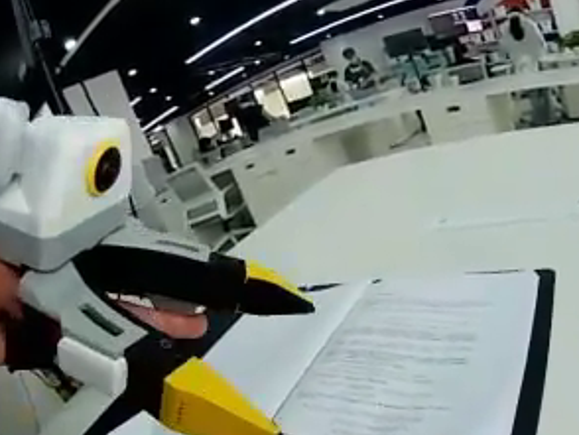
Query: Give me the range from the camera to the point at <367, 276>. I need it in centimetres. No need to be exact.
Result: 50 cm
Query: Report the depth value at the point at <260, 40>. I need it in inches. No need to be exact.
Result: 228 in
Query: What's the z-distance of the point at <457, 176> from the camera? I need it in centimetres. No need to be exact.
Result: 75 cm
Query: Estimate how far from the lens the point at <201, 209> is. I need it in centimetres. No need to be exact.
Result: 347 cm
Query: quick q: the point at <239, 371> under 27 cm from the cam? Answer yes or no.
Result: No
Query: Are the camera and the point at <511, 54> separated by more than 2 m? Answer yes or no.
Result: Yes
